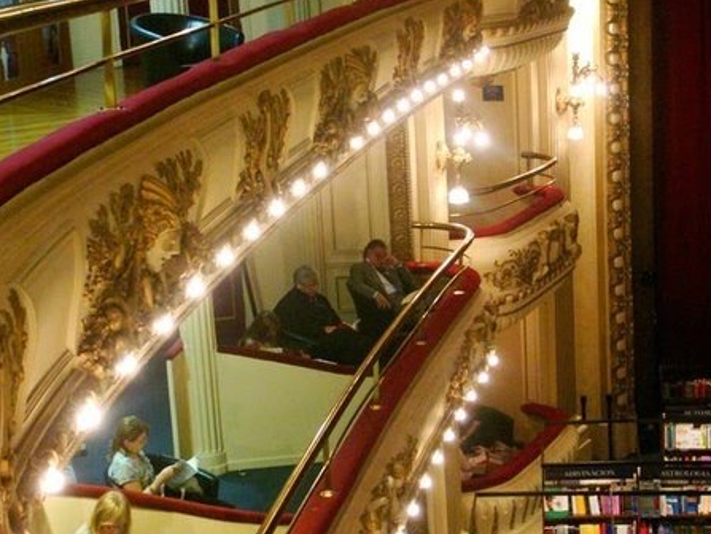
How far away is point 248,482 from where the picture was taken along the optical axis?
9.43 metres

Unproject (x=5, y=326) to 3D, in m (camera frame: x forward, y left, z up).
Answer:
(3.13, 0.78, -0.13)

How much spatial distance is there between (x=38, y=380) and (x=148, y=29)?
5582 millimetres

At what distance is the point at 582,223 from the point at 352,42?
6.90 meters

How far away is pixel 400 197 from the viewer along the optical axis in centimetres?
1036

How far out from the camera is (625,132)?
1323 cm

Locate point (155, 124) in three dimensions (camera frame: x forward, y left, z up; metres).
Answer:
(4.47, 0.63, 0.45)

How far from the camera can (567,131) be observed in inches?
512

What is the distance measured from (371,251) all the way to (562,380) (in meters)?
4.55

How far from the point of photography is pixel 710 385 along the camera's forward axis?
12.6m

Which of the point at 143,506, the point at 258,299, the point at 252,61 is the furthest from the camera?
the point at 258,299

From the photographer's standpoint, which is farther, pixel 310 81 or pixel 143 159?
pixel 310 81

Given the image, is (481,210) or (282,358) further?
(481,210)

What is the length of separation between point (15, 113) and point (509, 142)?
5838 millimetres

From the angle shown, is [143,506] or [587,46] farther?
[587,46]

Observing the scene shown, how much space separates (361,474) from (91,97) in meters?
3.74

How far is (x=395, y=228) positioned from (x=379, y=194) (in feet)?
0.89

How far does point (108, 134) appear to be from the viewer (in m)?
4.16

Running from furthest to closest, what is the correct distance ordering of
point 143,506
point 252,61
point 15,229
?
point 143,506 → point 252,61 → point 15,229

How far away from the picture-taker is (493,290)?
434 inches

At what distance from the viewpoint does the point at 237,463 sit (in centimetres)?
966

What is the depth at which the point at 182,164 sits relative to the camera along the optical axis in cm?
459

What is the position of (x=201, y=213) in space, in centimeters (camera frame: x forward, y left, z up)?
(484, 53, 18)
